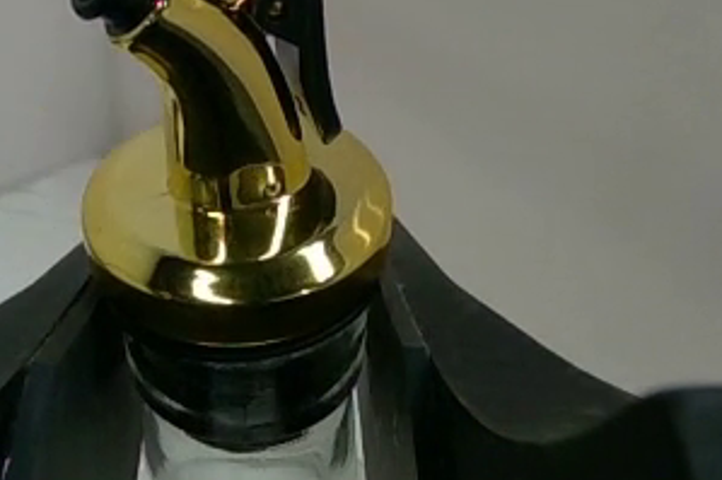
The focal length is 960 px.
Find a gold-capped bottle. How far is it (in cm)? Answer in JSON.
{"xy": [240, 223], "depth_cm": 10.3}
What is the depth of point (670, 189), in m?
0.538
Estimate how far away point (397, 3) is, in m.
0.638
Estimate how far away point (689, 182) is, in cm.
52.7
